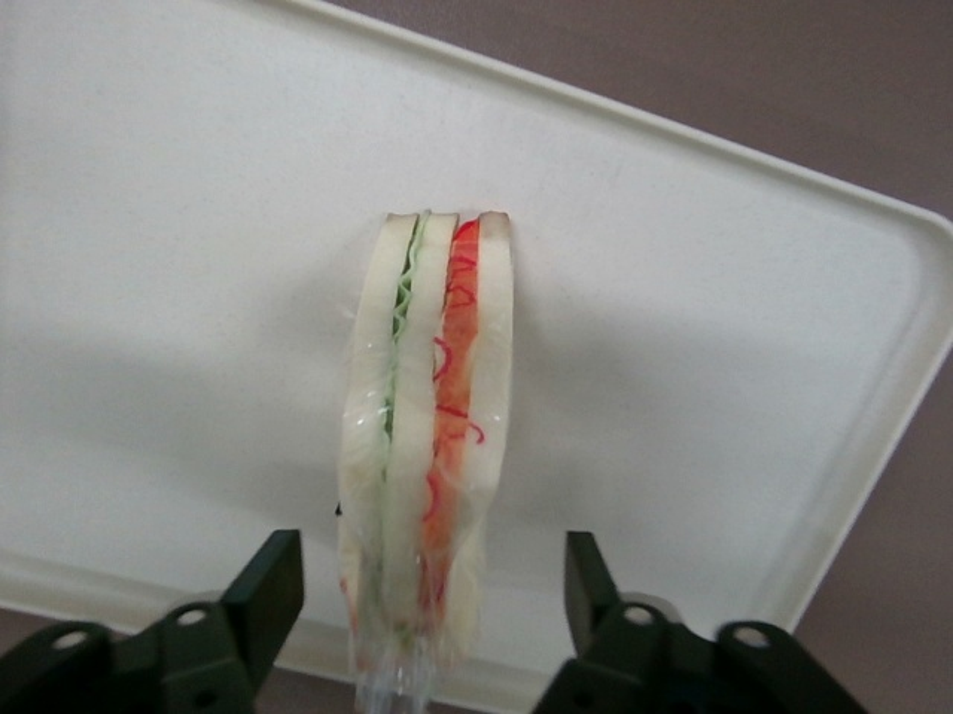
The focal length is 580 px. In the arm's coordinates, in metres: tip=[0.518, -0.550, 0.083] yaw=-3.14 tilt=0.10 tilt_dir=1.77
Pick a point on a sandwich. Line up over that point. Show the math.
Sandwich: pixel (432, 417)
Going straight down, the gripper lands at: (437, 549)
Error right in the image ≈ -0.001 m
Error up in the image ≈ 0.034 m
Image right, in the arm's axes = (cos(yaw), sin(yaw)) = (cos(-3.14), sin(-3.14)) = (-1.000, -0.002)
Image up, in the arm's axes = (-sin(yaw), cos(yaw)) = (0.002, -1.000)
Move = error right × image right + error up × image up = -0.001 × (-1.000, -0.002) + 0.034 × (0.002, -1.000) = (0.001, -0.034) m
Target = tip + move = (0.518, -0.550) + (0.001, -0.034) = (0.519, -0.584) m
Length of the move = √(0.001² + (-0.034)²) = 0.034 m
Lined up already (within 0.02 m)? 0.034 ≥ 0.02, so no
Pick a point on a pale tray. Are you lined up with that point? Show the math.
Pale tray: pixel (715, 298)
Going straight down, the gripper lands at: (437, 549)
Error right in the image ≈ 0.108 m
Error up in the image ≈ 0.058 m
Image right, in the arm's axes = (cos(yaw), sin(yaw)) = (cos(-3.14), sin(-3.14)) = (-1.000, -0.002)
Image up, in the arm's axes = (-sin(yaw), cos(yaw)) = (0.002, -1.000)
Move = error right × image right + error up × image up = 0.108 × (-1.000, -0.002) + 0.058 × (0.002, -1.000) = (-0.108, -0.058) m
Target = tip + move = (0.518, -0.550) + (-0.108, -0.058) = (0.410, -0.608) m
Length of the move = √((-0.108)² + (-0.058)²) = 0.123 m
Lined up (within 0.02 m)? 0.123 ≥ 0.02, so no
